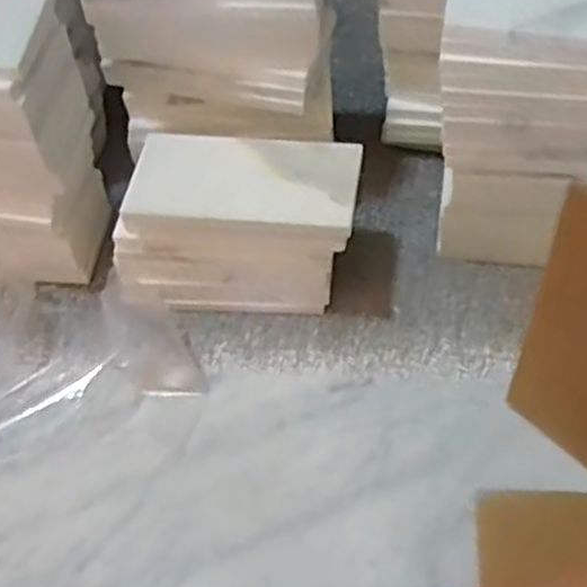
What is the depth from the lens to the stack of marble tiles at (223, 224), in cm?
56.0
